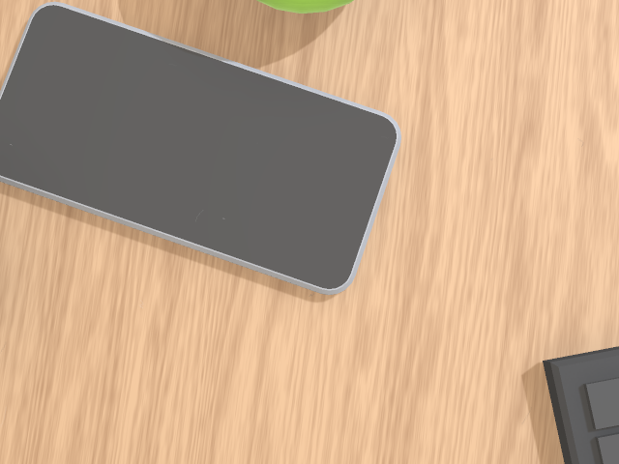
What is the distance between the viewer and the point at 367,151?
1.022ft

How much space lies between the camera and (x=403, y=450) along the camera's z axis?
12.13 inches

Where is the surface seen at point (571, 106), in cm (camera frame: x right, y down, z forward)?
(10.2, -4.9, 32.2)

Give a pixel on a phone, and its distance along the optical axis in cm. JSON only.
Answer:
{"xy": [193, 147], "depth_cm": 31.1}

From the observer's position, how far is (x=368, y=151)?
1.022ft

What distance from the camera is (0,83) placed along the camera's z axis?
32.2 centimetres

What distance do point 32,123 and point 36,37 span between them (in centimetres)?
3.4

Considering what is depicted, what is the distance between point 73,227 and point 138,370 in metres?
0.06

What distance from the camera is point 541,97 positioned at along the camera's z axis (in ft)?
1.06

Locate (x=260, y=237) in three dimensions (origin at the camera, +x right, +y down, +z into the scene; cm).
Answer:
(-1.8, 0.2, 30.8)

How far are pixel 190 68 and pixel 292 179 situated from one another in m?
0.06

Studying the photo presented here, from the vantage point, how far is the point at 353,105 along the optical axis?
313 mm

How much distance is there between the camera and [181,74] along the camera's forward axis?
0.31 meters

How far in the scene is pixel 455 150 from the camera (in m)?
0.32

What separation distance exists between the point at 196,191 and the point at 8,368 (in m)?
0.10
